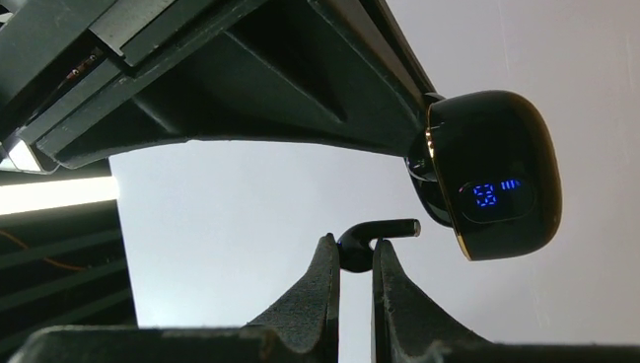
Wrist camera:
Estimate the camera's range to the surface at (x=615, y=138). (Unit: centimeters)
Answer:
Looks like 52.5 centimeters.
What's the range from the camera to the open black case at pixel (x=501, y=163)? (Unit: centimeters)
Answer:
About 11.7 centimeters.
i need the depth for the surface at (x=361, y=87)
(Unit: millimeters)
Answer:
I'd estimate 125 millimeters.
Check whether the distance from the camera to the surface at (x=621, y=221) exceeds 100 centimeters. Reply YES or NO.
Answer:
NO.
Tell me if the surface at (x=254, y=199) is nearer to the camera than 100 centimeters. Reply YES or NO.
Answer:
YES.
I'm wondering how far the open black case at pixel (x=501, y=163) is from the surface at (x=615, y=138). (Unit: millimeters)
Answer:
It comes to 533 millimeters.
